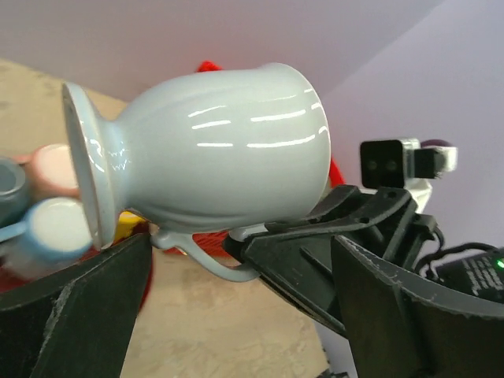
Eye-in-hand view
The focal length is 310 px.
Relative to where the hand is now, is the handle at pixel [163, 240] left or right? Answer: left
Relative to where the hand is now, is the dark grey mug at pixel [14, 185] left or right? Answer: left
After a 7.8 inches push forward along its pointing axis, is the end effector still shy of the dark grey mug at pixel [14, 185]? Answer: nope
